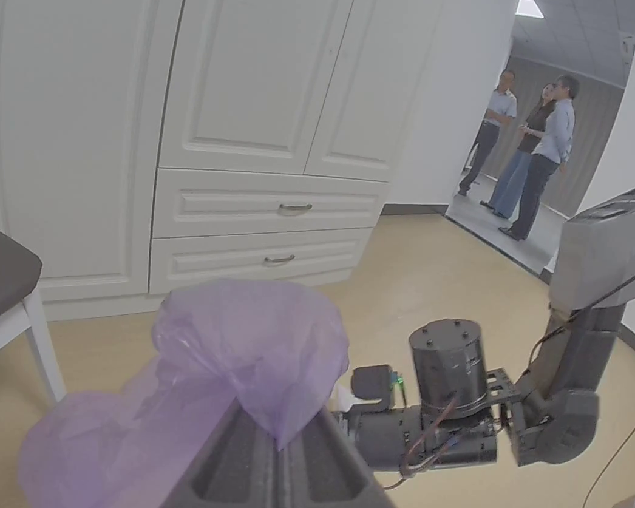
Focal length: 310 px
depth to the spot at pixel (350, 146) = 90 cm.
3D dist the spot at pixel (160, 30) to the spot at pixel (226, 155) = 31 cm.
the spot at pixel (463, 112) range from camera = 210 cm.
range offset the spot at pixel (226, 155) behind the spot at pixel (160, 30) = 24 cm.
how much farther the spot at pixel (438, 235) is than the spot at pixel (119, 220) = 154 cm.
lens-to-spot at pixel (146, 82) distance = 49 cm.
